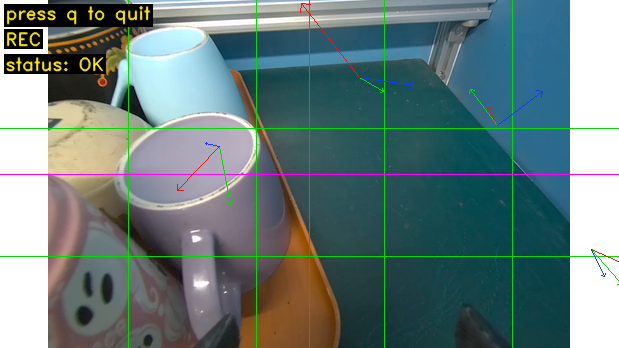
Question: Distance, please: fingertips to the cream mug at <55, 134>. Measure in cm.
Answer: 18.0

